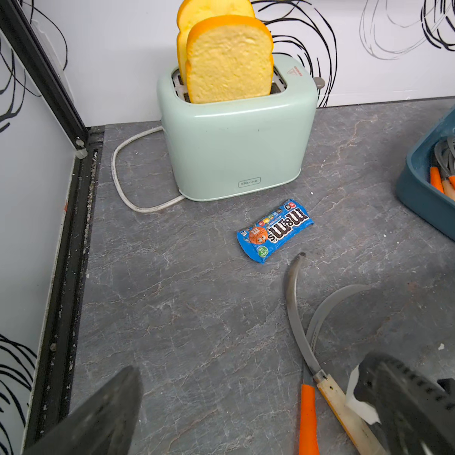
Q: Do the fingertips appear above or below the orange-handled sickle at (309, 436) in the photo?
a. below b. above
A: b
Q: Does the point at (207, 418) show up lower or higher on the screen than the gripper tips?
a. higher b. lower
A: b
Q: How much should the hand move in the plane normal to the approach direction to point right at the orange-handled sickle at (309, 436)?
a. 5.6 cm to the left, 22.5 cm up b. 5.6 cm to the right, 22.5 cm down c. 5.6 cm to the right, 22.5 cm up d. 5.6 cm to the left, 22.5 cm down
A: b
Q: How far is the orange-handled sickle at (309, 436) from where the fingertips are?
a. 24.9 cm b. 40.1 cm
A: a
